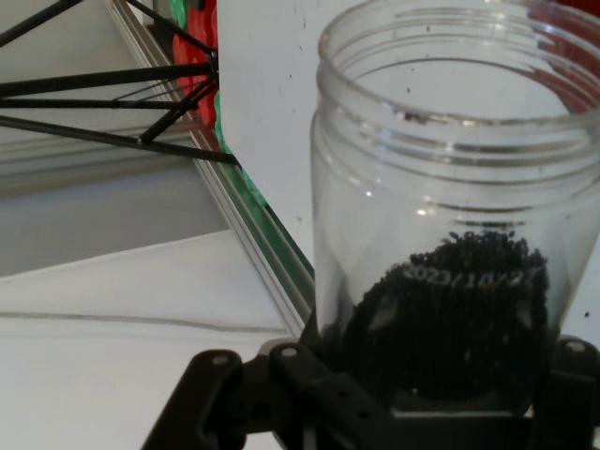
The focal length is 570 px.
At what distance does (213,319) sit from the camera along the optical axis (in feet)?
2.794

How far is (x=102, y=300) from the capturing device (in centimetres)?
86.7

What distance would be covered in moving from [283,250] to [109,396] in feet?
1.032

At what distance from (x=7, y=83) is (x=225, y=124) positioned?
31.7cm

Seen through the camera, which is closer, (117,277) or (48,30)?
(117,277)

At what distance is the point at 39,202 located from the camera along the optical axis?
41.51 inches

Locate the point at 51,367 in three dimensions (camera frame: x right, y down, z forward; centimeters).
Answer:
(-33.2, 19.2, 76.4)

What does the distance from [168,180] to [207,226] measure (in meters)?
0.172

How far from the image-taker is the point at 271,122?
67.3 centimetres

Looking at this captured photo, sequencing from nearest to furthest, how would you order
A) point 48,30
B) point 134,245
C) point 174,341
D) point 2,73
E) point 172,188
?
1. point 174,341
2. point 134,245
3. point 172,188
4. point 2,73
5. point 48,30

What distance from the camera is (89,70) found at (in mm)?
1528

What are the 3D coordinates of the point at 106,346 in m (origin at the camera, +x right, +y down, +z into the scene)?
(-0.271, 0.171, 0.799)

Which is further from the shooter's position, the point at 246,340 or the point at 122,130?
the point at 122,130

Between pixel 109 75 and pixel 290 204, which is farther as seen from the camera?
pixel 109 75

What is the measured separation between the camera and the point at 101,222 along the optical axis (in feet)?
3.341

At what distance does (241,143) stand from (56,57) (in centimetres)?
101.6

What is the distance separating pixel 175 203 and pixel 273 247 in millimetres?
292

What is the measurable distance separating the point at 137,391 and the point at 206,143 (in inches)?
21.24

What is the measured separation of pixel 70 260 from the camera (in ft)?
3.078

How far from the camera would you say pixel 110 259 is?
0.941m

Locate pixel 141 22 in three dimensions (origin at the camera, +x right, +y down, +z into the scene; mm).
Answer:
(-433, -551, 1556)

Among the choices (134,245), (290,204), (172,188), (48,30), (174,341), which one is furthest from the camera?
(48,30)

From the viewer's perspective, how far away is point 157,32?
154.4 cm
